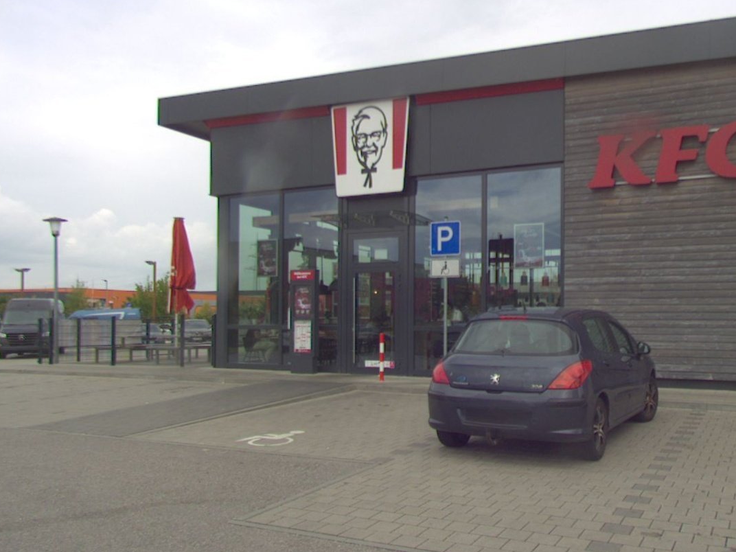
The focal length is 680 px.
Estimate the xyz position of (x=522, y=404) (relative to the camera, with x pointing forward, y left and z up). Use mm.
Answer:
(6209, -1444, -1160)

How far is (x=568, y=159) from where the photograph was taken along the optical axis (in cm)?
1250

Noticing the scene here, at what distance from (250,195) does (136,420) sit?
7.81m

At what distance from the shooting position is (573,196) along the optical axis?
12402mm

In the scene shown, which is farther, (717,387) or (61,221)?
(61,221)

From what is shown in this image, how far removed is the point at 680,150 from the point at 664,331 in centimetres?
306

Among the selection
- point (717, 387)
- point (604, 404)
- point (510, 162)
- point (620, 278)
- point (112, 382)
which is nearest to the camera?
point (604, 404)

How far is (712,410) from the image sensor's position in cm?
933

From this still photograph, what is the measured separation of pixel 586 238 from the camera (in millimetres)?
12232

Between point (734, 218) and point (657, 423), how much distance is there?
14.6ft

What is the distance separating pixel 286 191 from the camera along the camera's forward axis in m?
16.2

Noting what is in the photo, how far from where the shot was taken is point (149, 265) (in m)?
53.2

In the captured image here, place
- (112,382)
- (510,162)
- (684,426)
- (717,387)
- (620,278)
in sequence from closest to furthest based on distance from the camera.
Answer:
1. (684,426)
2. (717,387)
3. (620,278)
4. (510,162)
5. (112,382)

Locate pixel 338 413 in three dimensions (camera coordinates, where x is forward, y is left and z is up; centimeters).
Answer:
(998, 41, -194)

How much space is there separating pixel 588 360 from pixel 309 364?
30.6ft

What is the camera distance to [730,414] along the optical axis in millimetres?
9079

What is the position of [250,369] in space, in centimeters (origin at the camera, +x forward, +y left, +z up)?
(1641, 270, -213)

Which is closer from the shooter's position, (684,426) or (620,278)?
(684,426)

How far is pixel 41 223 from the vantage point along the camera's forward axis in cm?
2082

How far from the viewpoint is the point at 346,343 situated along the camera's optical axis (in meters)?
15.0

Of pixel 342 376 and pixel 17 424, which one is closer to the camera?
pixel 17 424

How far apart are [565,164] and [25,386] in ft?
38.9

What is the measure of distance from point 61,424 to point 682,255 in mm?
9915
